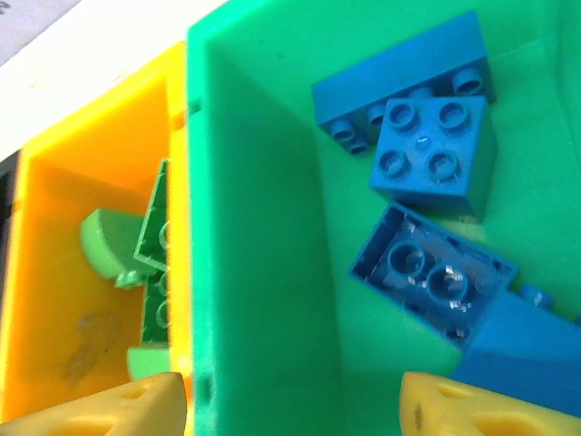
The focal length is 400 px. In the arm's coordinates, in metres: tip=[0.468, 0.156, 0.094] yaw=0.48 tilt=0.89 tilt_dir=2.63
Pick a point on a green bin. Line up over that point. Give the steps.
Green bin: pixel (260, 258)
Going straight down, the gripper lands at: (404, 374)
Error right in the picture: about -0.026 m
Error up in the picture: about 0.038 m
Picture right, in the arm's axes = (cos(yaw), sin(yaw)) = (cos(0.48), sin(0.48)) = (0.887, 0.462)
Picture up, in the arm's axes = (-sin(yaw), cos(yaw)) = (-0.462, 0.887)
Move = error right * picture right + error up * picture up = -0.026 * (0.887, 0.462) + 0.038 * (-0.462, 0.887) = (-0.041, 0.022) m
Target = tip + move = (0.468, 0.156) + (-0.041, 0.022) = (0.427, 0.178) m
Distance to move = sqrt((-0.041)^2 + 0.022^2) = 0.047 m
Lined up to begin with (within 0.02 m)? 0.047 >= 0.02, so no
